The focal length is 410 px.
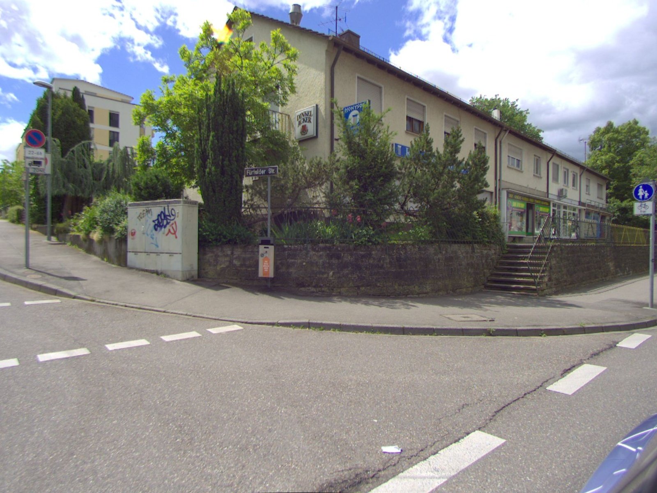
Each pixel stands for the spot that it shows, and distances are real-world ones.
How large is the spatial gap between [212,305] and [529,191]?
23208 mm

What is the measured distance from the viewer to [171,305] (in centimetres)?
723

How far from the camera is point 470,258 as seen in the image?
12.3 metres

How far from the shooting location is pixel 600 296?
11.8m

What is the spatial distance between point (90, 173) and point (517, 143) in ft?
78.1

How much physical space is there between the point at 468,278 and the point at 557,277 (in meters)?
3.06

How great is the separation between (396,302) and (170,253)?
5.34 meters

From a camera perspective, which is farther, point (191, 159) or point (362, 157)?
point (191, 159)

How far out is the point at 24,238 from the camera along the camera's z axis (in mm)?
16760

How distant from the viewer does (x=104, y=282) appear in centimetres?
835

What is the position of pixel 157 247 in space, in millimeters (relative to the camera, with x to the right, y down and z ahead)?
(-4180, 25, 9749)

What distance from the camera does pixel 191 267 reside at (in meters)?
9.27

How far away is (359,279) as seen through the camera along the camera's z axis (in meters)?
9.74

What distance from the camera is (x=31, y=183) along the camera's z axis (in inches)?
852

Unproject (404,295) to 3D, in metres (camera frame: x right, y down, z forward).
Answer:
(1.78, 1.12, 9.79)

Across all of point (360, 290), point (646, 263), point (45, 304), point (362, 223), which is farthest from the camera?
point (646, 263)

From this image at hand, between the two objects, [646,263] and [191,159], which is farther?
[646,263]

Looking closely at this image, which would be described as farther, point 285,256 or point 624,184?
point 624,184

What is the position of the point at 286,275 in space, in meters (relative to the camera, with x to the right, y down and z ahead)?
(-1.00, 0.65, 9.60)

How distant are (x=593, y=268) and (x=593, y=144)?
4092 cm

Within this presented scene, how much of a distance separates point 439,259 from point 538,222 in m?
19.1

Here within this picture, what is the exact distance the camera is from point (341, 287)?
9.61 metres

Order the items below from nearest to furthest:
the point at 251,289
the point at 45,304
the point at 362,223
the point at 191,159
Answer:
the point at 45,304 → the point at 251,289 → the point at 362,223 → the point at 191,159
